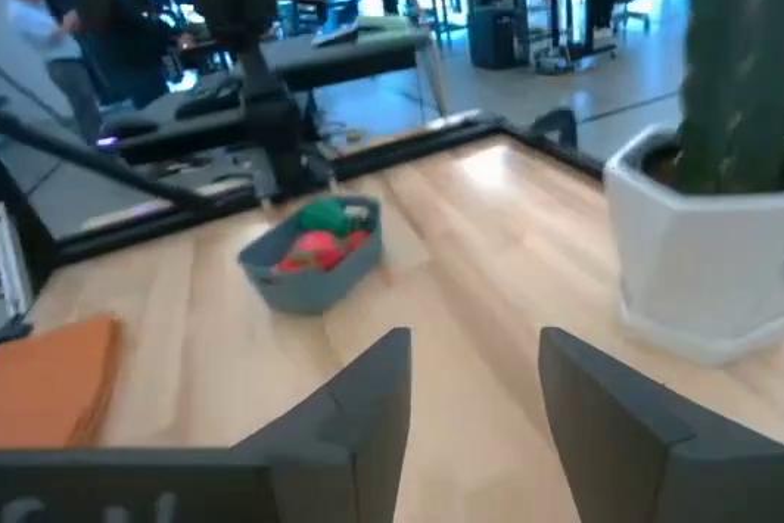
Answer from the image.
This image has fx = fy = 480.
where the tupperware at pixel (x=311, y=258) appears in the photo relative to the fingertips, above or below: Above.
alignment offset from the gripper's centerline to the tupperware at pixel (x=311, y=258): 0.140 m left, 0.114 m down.
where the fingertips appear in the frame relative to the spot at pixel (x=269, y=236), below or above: Below.
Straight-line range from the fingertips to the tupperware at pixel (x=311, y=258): 0.406 m.
